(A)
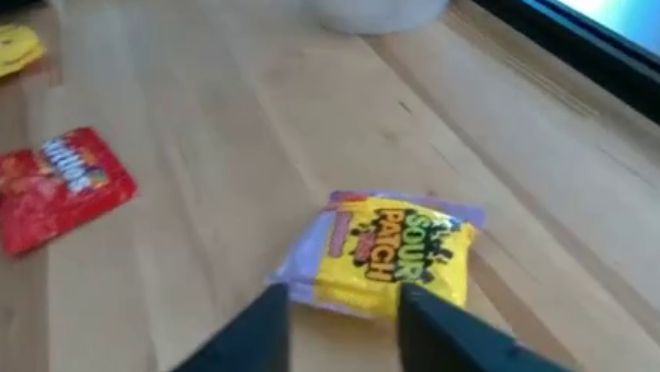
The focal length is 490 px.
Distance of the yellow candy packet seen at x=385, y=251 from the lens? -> Around 199 mm.
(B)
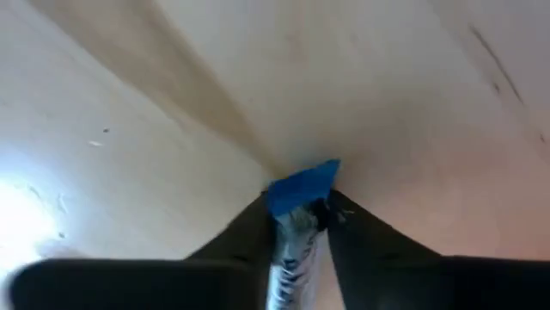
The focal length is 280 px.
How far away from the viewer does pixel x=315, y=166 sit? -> Around 94 mm.
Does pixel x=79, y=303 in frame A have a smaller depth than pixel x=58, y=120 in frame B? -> Nope.
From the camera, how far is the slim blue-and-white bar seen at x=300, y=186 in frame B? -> Around 92 mm.
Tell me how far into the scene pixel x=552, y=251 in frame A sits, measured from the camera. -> Around 217 mm.
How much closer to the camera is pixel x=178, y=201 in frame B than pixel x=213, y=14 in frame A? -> 306 mm.
